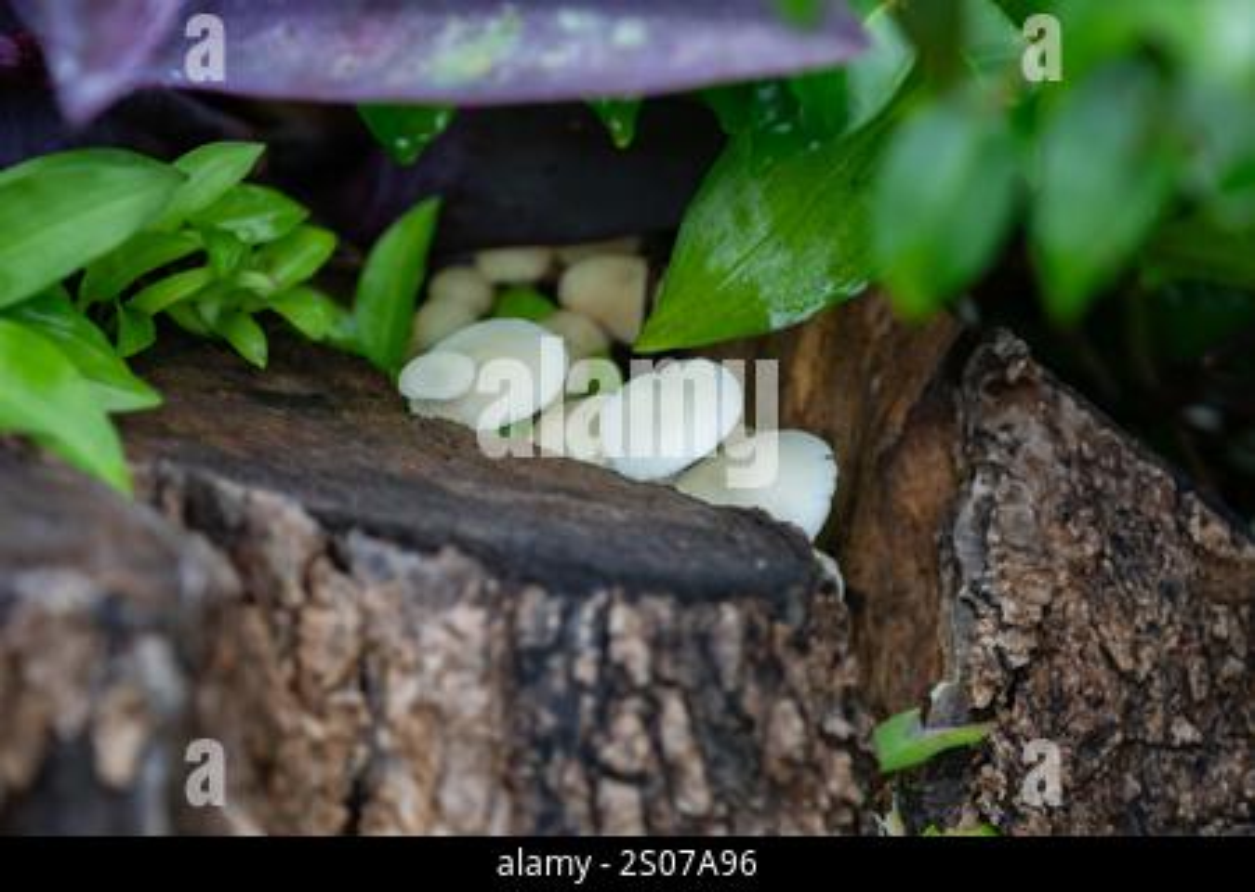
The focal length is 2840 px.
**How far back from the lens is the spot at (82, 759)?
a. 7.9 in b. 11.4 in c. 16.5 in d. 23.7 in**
d.

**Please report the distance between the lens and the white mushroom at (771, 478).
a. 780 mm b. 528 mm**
a.

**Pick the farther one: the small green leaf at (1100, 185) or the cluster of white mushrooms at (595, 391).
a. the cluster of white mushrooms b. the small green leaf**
a.

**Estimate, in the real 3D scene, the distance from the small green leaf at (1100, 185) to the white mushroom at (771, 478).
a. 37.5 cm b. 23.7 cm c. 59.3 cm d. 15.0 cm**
b.

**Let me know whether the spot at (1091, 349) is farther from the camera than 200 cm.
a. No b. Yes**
a.

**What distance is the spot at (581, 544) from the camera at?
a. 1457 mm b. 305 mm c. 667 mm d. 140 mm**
c.

